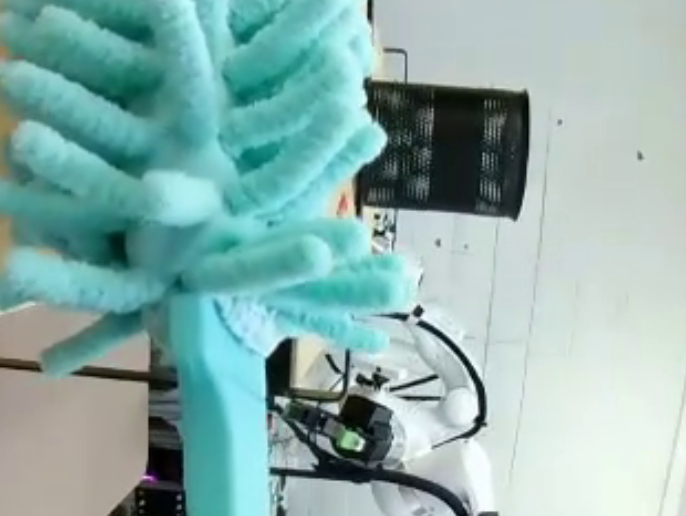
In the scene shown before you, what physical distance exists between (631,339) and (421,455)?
2.711 meters

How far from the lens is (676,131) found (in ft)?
11.338

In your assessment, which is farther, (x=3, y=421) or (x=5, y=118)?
(x=3, y=421)

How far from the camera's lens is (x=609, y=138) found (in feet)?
11.554

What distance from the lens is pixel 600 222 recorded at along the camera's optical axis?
3570 mm

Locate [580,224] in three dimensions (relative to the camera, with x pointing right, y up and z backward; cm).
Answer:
(109.1, 17.1, -358.9)

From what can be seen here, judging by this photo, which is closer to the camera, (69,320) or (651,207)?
(69,320)

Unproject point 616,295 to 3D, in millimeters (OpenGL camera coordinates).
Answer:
(1272, -146, -3596)

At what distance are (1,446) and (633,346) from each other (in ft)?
11.041

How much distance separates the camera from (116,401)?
1019mm

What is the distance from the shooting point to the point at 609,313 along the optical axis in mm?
3605

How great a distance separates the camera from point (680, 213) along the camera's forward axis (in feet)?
11.469

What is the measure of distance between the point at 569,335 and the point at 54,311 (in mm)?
3159

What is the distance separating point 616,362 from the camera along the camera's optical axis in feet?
11.895

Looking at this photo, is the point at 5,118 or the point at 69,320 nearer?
the point at 5,118

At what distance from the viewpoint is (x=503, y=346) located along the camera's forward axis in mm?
3704

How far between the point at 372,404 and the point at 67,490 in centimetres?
45.5

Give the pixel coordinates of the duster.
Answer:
[180, 76]
